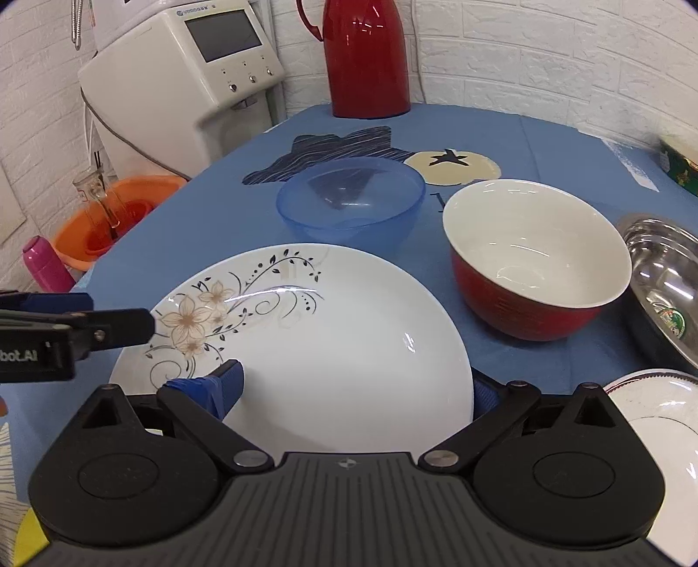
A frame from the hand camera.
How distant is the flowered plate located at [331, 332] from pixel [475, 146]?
32 cm
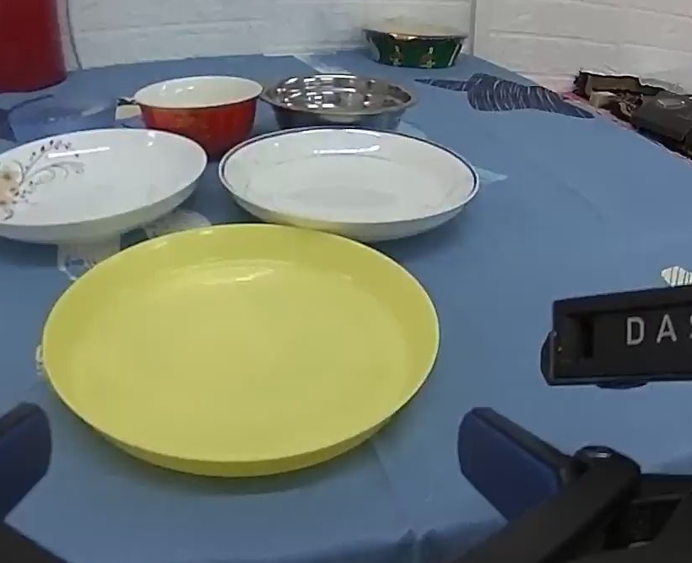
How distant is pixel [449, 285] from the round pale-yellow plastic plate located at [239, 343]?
13 cm
